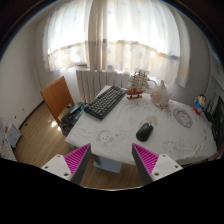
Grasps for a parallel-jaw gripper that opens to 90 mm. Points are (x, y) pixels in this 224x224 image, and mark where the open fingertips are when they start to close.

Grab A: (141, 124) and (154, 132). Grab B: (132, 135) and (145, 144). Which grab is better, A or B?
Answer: A

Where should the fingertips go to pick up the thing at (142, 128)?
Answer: [[138, 128], [151, 136]]

